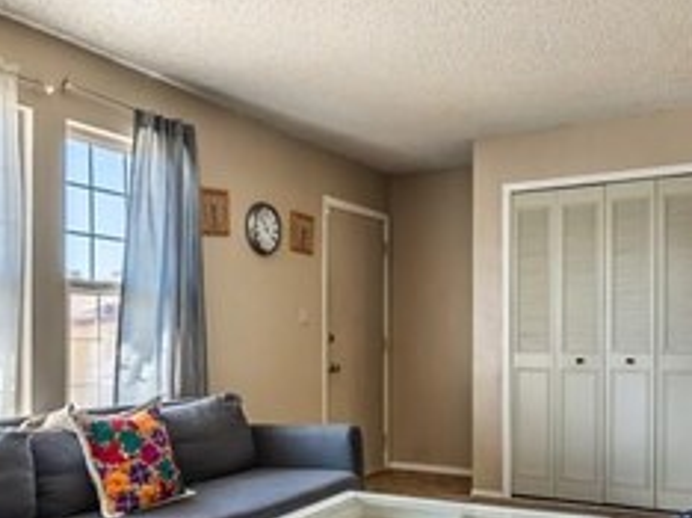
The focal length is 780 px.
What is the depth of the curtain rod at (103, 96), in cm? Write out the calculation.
Endpoints: (58, 83), (135, 112)
Actual span ≈ 38.1 cm
Span in pixels = √((135 − 58)² + (112 − 83)²) = 82 px
Distance from the camera = focal length × actual span / span in pixels = 780 × 38.1 / 82 = 362.4 cm
